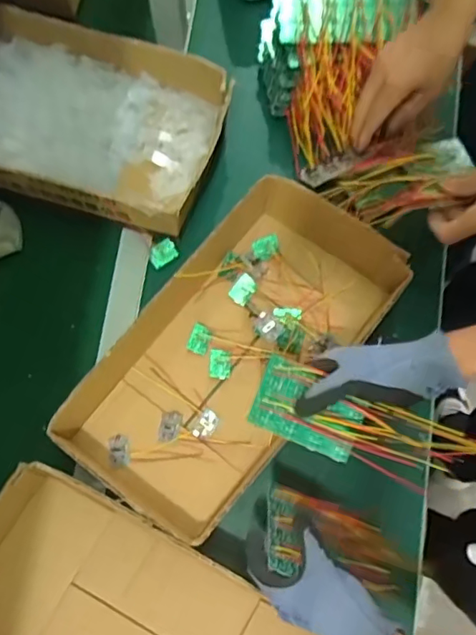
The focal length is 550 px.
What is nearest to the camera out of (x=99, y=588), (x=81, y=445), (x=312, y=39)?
(x=99, y=588)

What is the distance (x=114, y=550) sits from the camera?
0.613 meters

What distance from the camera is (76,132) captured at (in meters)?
0.788

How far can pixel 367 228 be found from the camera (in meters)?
0.678

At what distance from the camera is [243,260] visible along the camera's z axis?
2.390 feet

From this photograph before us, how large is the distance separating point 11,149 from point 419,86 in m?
0.518

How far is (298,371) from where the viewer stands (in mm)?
510

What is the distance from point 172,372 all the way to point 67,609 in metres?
0.330

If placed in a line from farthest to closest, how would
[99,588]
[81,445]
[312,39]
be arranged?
[312,39] → [81,445] → [99,588]

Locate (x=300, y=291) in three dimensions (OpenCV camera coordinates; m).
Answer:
(0.082, -0.030, 0.723)

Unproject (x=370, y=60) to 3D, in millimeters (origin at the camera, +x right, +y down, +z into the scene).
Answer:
(161, -304, 723)

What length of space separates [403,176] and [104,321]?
40.6 centimetres

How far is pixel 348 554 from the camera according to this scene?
54.6 cm

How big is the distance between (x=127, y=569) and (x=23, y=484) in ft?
0.512

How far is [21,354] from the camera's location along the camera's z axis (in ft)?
2.420

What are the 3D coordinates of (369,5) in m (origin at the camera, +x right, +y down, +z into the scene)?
(0.168, -0.388, 0.770)

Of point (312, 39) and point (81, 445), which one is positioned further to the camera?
point (312, 39)

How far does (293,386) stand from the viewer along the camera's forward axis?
507mm

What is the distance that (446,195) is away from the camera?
0.615 m

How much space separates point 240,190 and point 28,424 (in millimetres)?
429

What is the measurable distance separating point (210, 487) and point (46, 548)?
24.5 cm

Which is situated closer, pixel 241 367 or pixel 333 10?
pixel 241 367
